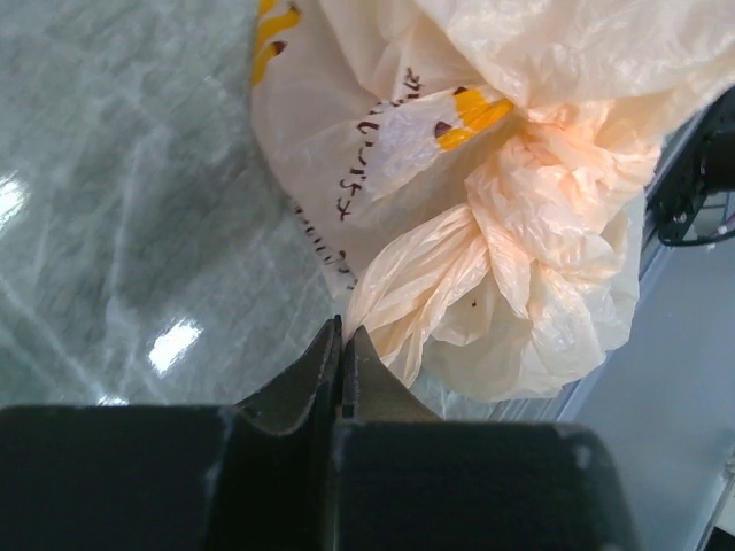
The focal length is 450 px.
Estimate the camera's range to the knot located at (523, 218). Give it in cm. 15.2 cm or so.
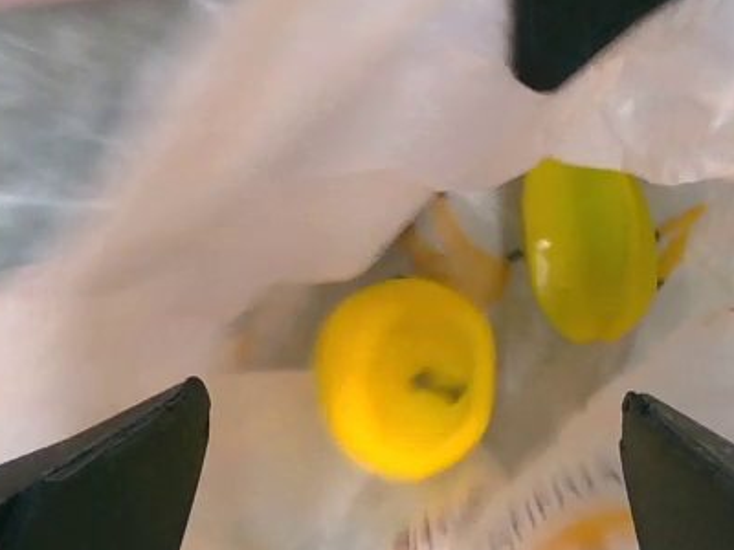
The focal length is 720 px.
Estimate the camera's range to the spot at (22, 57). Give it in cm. 33.5 cm or so.
